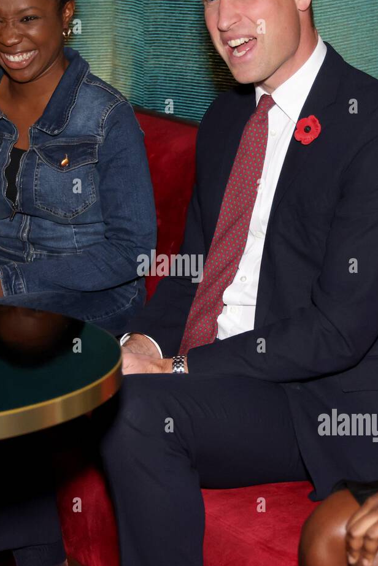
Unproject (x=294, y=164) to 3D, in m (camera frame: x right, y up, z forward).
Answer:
(0.22, 0.25, 2.24)

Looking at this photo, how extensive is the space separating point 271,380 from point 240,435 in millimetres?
150

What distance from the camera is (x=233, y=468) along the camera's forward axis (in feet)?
7.05

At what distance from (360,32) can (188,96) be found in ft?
2.48

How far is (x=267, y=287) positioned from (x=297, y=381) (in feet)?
0.69

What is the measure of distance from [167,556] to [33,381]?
58cm

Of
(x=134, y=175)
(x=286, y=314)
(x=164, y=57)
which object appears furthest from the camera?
(x=164, y=57)

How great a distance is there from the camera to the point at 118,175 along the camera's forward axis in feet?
9.08

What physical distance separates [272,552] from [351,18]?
57.8 inches

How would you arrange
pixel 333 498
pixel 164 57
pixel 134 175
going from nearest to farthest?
pixel 333 498 → pixel 134 175 → pixel 164 57

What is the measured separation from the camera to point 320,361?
2115 millimetres

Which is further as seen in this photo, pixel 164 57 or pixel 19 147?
pixel 164 57

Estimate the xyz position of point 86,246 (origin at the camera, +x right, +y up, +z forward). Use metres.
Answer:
(-0.27, 0.10, 2.85)

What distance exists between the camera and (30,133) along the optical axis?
2.88m

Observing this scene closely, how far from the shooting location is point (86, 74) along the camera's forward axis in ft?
9.63

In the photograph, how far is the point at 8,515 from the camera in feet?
7.87

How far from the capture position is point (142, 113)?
350 cm

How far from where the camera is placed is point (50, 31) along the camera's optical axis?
2.88m

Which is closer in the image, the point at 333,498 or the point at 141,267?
the point at 333,498

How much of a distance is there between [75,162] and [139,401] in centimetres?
94

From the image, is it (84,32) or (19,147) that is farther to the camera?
(84,32)

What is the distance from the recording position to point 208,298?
2413 mm

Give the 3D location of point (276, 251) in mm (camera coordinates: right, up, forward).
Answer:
(182, 65, 2249)
